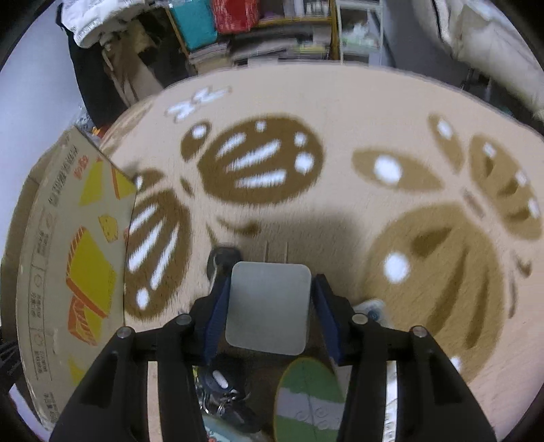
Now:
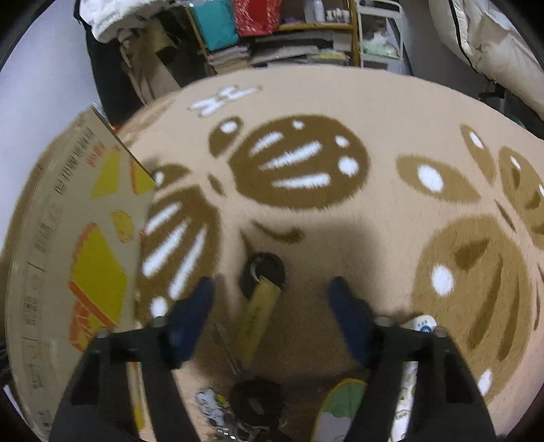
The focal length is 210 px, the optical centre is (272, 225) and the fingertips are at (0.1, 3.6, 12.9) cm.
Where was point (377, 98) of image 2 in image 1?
[341, 93]
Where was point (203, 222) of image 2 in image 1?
[176, 221]
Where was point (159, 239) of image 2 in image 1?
[141, 238]
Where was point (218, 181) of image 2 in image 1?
[189, 183]
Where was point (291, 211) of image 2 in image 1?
[250, 207]
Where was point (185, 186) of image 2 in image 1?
[160, 189]
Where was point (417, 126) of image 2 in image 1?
[379, 118]
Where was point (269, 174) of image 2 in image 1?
[232, 174]
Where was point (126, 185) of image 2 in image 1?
[110, 192]
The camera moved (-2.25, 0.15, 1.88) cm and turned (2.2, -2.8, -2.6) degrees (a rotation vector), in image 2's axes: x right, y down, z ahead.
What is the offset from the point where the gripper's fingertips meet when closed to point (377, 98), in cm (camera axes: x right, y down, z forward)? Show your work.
Same point in image 1: (341, 93)
Lens distortion: too large to triangulate
Depth ≈ 19.8 cm
Right of the camera ≈ 12.8 cm
Down from the camera ≈ -15.4 cm
Offset = (right, down, depth) − fingertips = (12.8, -15.4, 19.8) − (0.1, 3.6, 12.9) = (12.7, -19.0, 6.9) cm
Between the fingers? no
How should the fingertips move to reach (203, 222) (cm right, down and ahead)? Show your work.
Same point in image 1: (176, 221)
Lens distortion: too large to triangulate
Depth ≈ 15.6 cm
Right of the camera ≈ -5.3 cm
Down from the camera ≈ -0.2 cm
Offset = (right, down, depth) − fingertips = (-5.3, -0.2, 15.6) − (0.1, 3.6, 12.9) = (-5.4, -3.8, 2.7) cm
Between the fingers? no
